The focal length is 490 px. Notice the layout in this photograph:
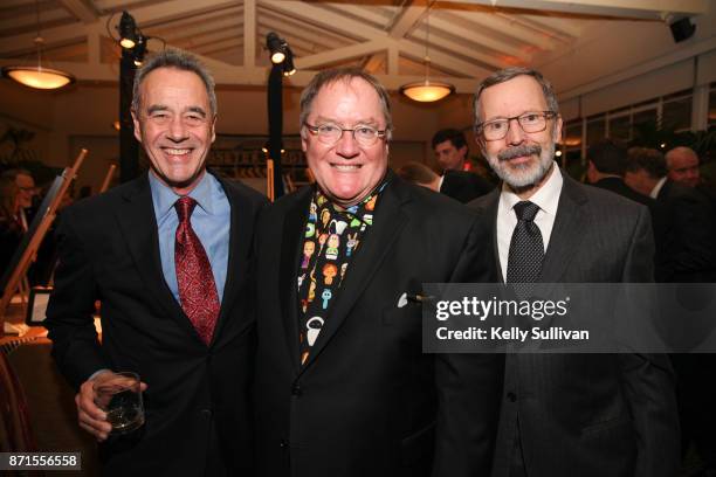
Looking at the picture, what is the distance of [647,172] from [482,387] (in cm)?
354

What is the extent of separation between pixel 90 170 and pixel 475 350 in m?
15.3

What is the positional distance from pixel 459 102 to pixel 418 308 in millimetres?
13480

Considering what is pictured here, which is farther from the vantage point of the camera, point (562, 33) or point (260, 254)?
point (562, 33)

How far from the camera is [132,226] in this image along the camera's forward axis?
5.28 ft

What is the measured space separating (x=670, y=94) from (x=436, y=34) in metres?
4.88

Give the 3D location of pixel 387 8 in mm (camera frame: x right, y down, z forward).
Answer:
(605, -4661, 9883)

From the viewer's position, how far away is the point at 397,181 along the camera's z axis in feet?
5.22

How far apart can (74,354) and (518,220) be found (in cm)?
154

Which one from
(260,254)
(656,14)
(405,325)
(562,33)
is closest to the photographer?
(405,325)

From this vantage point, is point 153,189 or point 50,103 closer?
point 153,189

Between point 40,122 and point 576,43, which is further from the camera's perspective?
point 40,122

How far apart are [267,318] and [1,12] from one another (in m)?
9.99

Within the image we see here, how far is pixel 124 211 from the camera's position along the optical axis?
1640 millimetres

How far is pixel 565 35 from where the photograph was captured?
8859mm

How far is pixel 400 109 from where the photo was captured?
15.4 m

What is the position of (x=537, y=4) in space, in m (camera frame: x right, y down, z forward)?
(2.26, -2.95, 6.12)

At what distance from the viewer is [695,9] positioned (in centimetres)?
621

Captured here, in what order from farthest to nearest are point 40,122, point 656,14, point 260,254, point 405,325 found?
point 40,122, point 656,14, point 260,254, point 405,325

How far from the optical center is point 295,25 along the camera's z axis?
37.7ft

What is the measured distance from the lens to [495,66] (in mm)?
11008

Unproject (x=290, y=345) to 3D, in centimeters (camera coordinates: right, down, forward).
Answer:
(-20, 31, 141)

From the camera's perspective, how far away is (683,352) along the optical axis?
3932mm
